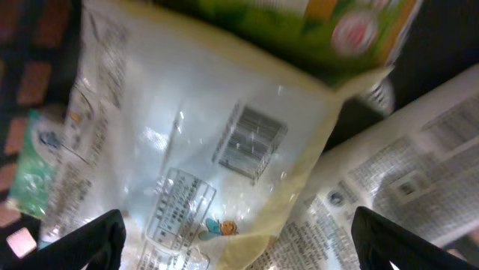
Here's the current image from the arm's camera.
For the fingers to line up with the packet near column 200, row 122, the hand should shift 1.4 centimeters to the left.
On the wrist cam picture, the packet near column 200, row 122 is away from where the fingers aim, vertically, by 3.6 centimeters up.
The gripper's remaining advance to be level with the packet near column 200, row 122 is 1.4 centimeters.
